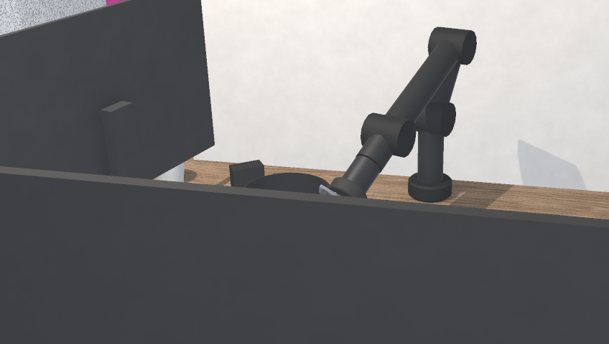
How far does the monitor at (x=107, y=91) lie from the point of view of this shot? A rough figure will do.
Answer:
~1.4 metres
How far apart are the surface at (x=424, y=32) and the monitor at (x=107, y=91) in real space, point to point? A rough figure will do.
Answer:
~0.8 metres
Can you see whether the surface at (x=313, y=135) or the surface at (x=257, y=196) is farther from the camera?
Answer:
the surface at (x=313, y=135)
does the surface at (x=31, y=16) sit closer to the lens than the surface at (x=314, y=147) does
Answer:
nope
